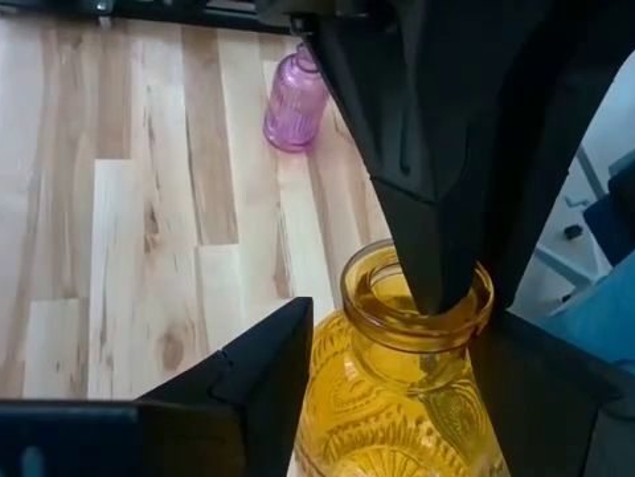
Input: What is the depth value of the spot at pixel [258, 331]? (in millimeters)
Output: 84
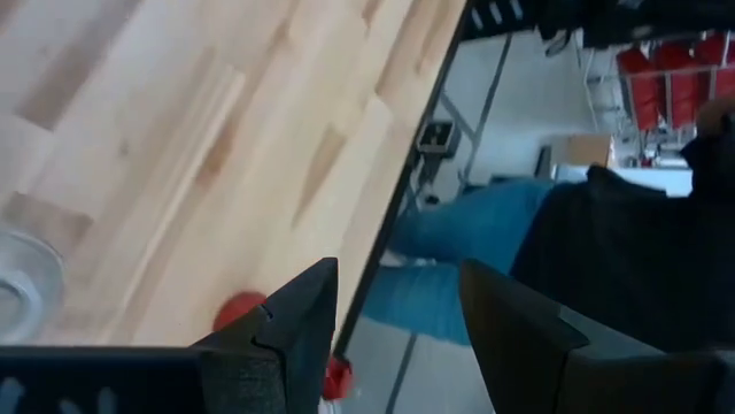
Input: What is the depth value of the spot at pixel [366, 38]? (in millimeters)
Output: 415
